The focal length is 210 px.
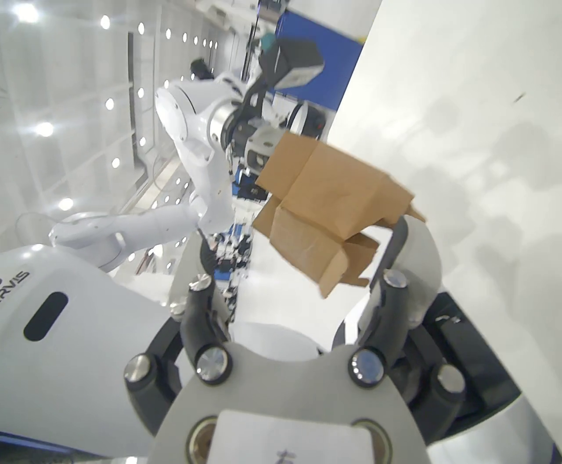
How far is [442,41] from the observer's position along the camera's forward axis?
1.029 ft

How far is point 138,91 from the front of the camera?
481.3 cm

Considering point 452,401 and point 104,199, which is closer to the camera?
point 452,401

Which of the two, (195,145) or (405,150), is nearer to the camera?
(195,145)

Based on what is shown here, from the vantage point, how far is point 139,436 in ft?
0.799

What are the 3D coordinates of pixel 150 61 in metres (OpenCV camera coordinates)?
(-3.417, -3.998, 4.851)

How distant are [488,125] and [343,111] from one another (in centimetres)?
40.8

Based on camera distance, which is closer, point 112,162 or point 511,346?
point 511,346

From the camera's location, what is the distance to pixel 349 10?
234.6cm

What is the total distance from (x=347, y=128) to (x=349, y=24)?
268.5 cm

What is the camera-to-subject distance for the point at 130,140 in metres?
5.031

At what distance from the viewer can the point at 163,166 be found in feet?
19.650

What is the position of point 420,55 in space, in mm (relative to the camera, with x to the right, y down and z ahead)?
(233, -296, 355)

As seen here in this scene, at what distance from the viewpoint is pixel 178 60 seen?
5.529 m

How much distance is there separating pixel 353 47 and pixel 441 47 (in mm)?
1175

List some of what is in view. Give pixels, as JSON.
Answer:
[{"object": "carton", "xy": [333, 193]}]

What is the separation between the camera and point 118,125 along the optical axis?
4.537 metres

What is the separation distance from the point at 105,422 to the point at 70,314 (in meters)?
0.141
